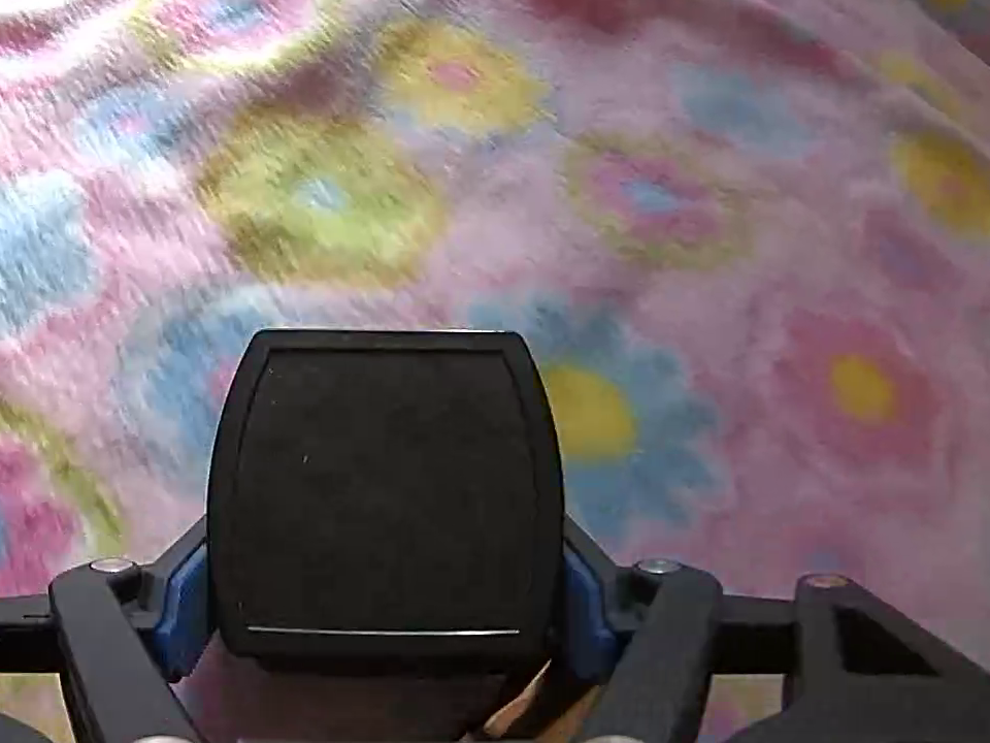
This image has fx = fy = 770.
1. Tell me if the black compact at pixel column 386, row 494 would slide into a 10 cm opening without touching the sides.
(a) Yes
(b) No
(a)
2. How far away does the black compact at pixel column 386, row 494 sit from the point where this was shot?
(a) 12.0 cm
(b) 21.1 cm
(a)
